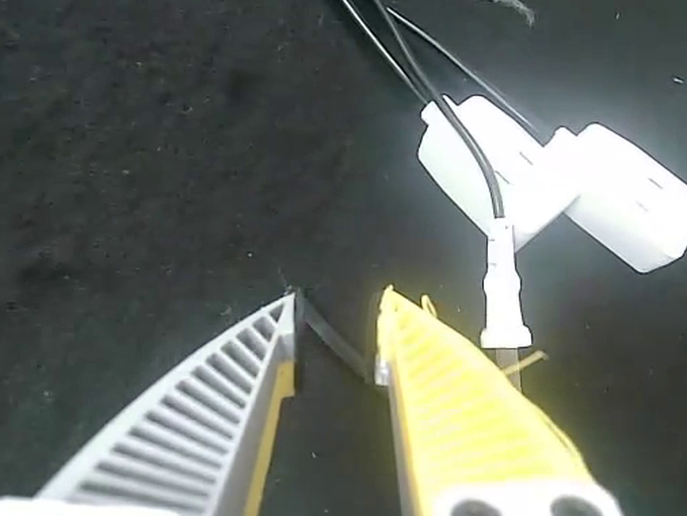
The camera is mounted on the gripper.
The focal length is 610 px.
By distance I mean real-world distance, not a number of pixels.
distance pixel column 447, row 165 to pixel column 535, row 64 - 0.072 m.
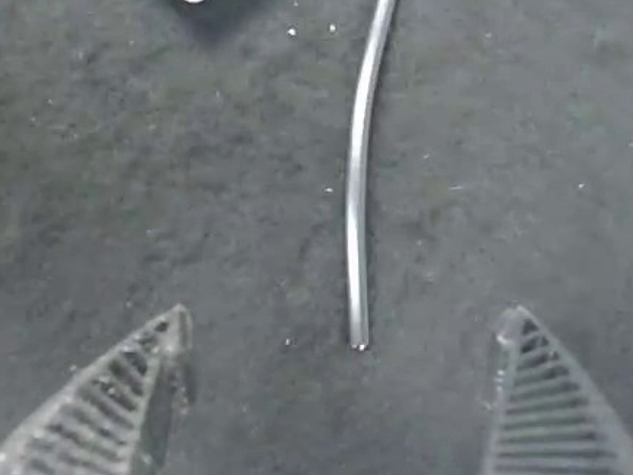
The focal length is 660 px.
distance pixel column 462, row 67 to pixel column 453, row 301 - 0.060 m.
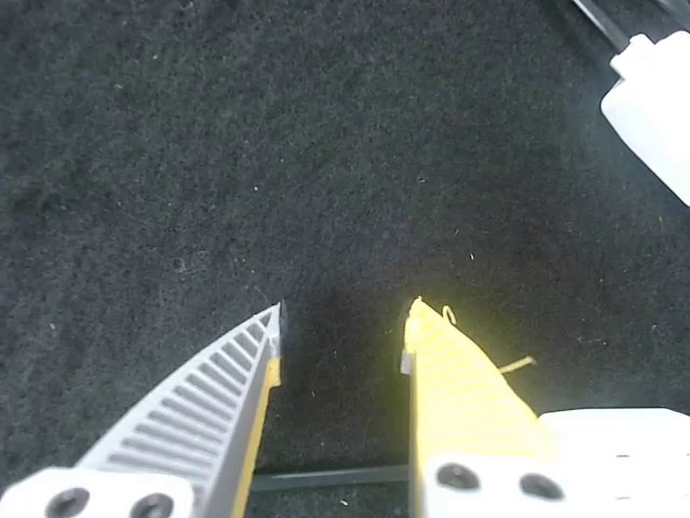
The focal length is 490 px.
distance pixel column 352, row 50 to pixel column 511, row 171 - 0.061 m.
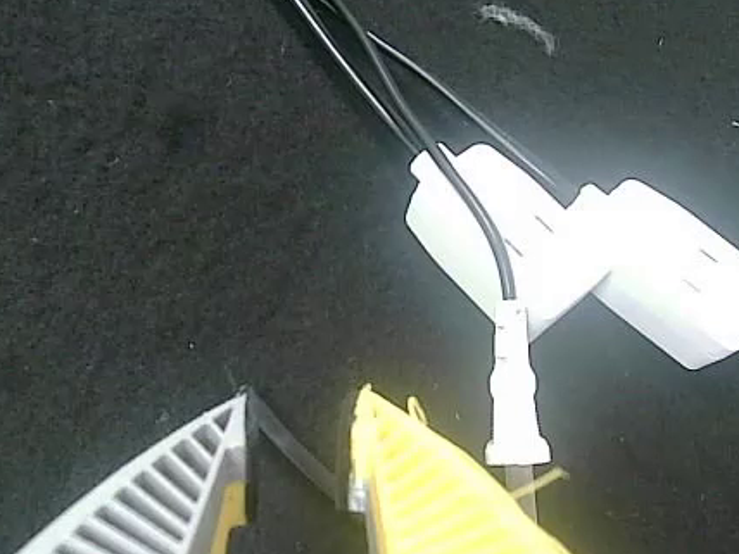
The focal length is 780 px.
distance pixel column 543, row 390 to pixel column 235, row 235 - 0.088 m.
